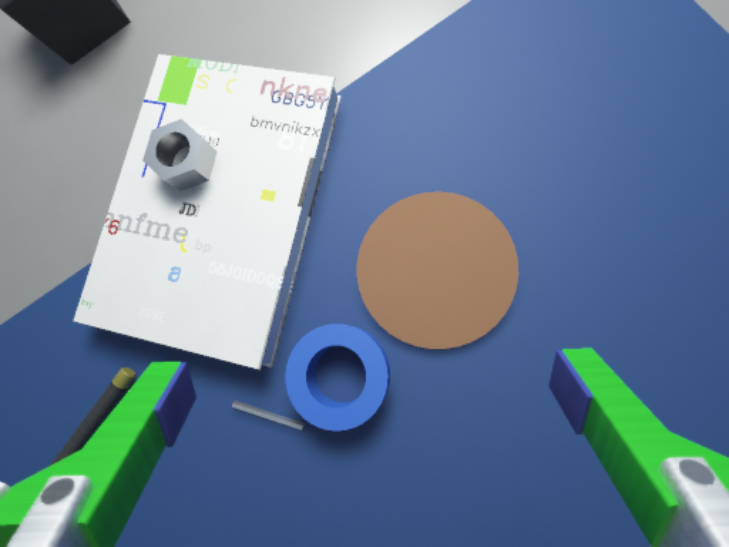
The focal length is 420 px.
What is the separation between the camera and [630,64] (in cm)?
24.2

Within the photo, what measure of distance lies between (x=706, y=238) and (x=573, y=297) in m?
0.076

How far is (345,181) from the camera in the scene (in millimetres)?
254

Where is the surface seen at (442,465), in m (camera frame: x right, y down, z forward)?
(0.041, 0.102, 0.221)

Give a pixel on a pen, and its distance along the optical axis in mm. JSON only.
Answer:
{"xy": [96, 413], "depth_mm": 242}

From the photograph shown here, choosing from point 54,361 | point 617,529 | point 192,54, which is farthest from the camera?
point 192,54

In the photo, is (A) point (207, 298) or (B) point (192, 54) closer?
(A) point (207, 298)

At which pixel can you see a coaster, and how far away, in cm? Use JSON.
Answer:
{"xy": [437, 269], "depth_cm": 23.4}

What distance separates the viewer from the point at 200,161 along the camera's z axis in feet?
0.760

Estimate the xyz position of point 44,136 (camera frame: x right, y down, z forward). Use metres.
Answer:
(-0.224, -0.096, 0.291)

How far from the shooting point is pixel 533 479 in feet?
0.703

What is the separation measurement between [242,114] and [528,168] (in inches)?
6.75

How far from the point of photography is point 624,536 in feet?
0.672

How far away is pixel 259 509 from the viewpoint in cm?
23.0

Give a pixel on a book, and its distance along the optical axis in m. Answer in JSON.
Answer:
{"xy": [218, 228], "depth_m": 0.239}

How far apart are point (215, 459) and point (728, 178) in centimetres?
32.3

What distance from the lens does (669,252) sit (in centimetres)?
22.3

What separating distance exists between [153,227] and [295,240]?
8.5 cm

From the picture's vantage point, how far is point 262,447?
23.5cm

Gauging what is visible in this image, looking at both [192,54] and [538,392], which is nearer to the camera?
[538,392]

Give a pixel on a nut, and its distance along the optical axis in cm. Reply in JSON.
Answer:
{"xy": [170, 147], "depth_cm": 24.3}
